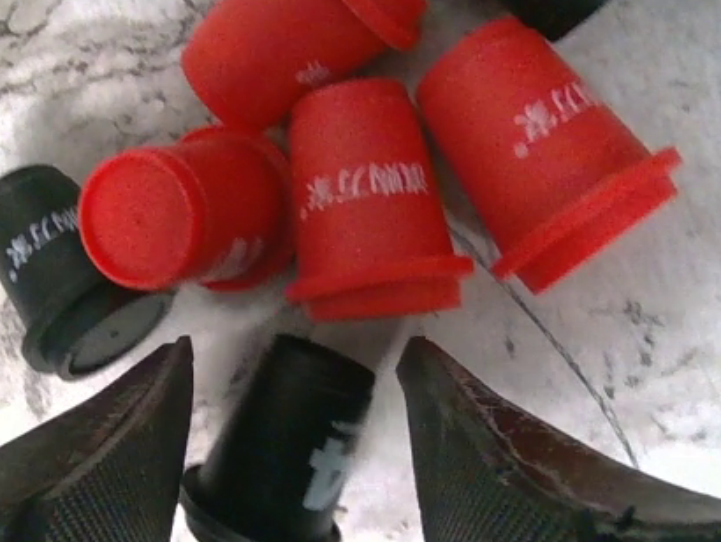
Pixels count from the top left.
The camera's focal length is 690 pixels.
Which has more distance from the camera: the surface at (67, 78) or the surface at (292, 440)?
the surface at (67, 78)
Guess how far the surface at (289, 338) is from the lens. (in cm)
approx. 14.2 cm
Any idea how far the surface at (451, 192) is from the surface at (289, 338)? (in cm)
approx. 4.6 cm
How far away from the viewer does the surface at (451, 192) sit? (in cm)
approx. 14.8 cm
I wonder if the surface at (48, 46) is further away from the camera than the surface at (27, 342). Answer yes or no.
yes
